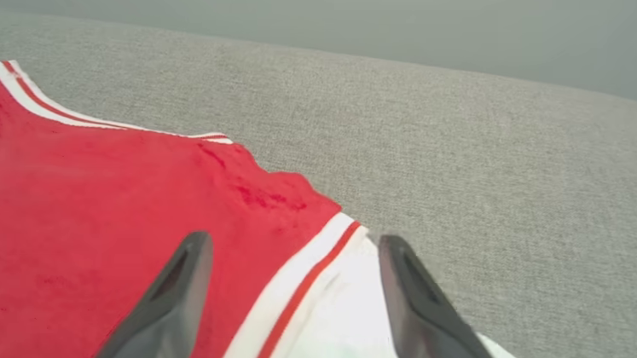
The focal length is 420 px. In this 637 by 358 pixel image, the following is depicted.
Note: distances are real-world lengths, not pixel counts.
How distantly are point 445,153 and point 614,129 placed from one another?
0.129m

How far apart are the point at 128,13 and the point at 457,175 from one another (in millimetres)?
459

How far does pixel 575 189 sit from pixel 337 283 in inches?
5.77

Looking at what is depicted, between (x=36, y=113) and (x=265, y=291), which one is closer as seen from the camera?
(x=265, y=291)

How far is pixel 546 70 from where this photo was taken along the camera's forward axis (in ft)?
1.505

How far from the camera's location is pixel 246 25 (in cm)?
48.5

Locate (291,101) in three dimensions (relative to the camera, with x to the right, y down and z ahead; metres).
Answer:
(-0.017, -0.045, 0.249)

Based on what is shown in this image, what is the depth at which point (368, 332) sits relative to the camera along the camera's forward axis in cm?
14.6

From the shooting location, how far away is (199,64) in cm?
26.3

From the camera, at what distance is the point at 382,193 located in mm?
203

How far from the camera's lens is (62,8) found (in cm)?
51.5

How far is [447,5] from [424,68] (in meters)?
0.163

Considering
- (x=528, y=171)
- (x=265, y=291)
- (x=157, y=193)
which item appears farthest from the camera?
(x=528, y=171)

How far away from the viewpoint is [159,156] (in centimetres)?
18.5

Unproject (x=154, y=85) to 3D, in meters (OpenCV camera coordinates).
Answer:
(-0.094, -0.054, 0.237)

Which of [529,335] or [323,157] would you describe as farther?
[323,157]

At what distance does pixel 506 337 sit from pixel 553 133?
15.4cm

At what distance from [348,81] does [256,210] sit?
137 mm

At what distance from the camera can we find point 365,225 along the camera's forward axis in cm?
18.7

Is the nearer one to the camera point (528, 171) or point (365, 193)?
point (365, 193)

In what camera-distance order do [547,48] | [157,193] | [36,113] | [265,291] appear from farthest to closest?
[547,48]
[36,113]
[157,193]
[265,291]

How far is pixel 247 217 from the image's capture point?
0.169 m

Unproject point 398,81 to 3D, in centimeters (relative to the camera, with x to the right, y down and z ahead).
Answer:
(5.2, -6.4, 28.8)
